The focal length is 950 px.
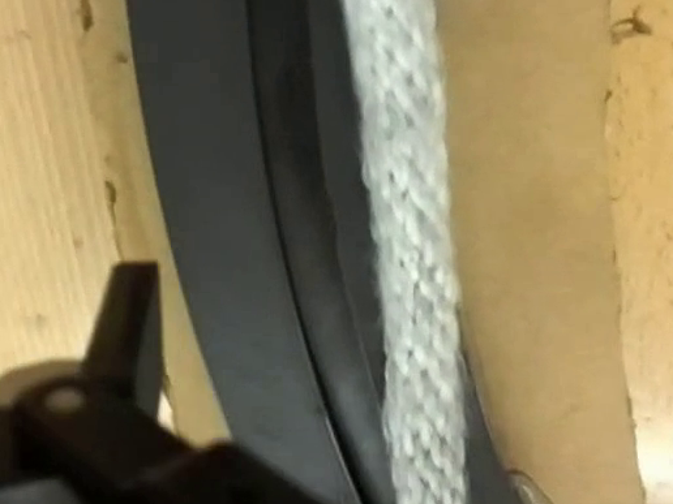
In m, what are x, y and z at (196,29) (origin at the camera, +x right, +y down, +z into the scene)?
(-0.030, -0.047, 0.200)

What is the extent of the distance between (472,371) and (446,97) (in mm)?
74

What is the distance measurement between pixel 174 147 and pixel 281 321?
0.160 ft

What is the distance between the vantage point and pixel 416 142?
0.20 metres

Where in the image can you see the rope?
[406,184]

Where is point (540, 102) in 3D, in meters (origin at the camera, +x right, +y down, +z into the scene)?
(0.048, -0.036, 0.230)

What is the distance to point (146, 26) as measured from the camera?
19.9 cm

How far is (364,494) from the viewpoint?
0.815 ft

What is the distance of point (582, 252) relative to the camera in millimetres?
246

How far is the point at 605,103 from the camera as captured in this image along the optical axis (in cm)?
23.2

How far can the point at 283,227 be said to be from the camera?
0.716 feet

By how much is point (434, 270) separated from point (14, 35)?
0.481ft

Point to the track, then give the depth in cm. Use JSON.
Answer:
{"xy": [204, 119], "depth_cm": 20.7}

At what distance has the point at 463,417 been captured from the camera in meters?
0.23

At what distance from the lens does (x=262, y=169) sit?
212 millimetres

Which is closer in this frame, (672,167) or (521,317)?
(521,317)

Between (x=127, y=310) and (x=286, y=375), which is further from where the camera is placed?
(x=286, y=375)

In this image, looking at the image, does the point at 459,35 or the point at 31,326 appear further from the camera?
the point at 31,326

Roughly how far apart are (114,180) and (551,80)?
108mm
